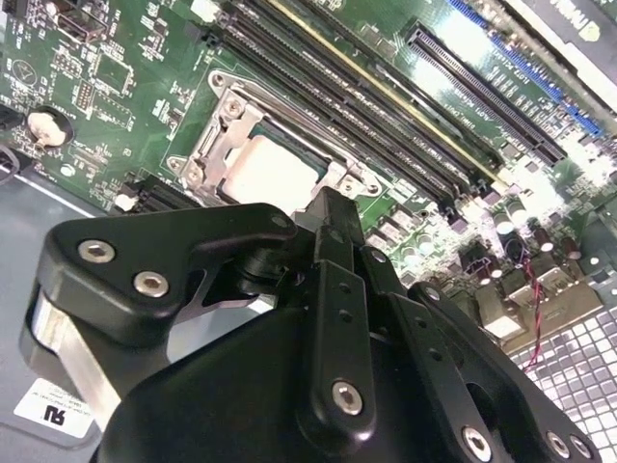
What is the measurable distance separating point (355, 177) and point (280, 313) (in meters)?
0.128

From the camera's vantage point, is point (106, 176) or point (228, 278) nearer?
point (228, 278)

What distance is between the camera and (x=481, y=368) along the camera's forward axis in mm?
96

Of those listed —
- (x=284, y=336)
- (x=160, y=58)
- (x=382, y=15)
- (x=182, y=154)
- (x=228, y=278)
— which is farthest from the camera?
(x=182, y=154)

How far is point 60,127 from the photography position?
20.4 centimetres

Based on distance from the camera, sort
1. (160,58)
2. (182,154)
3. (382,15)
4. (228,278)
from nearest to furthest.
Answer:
(228,278) → (382,15) → (160,58) → (182,154)

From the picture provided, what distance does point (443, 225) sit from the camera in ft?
0.703

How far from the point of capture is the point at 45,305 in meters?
0.071

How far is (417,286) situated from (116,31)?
0.573ft

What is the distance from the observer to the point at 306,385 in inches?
2.52

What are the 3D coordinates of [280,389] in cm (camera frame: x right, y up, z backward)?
(-0.5, -2.8, -6.7)

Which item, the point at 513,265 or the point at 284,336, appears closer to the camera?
the point at 284,336

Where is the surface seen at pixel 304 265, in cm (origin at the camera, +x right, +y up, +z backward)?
(-0.1, -1.1, -12.0)

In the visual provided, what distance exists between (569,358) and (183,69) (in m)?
0.238

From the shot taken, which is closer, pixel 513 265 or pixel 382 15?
pixel 382 15

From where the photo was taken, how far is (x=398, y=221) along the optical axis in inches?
8.27

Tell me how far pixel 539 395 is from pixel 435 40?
0.434 ft

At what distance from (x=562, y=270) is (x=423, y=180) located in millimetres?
90

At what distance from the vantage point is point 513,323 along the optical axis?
213 millimetres

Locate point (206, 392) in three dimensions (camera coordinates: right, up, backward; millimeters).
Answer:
(-16, -26, -60)

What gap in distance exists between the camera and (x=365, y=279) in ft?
0.377

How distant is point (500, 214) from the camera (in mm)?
203

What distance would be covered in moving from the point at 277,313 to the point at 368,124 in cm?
12.6
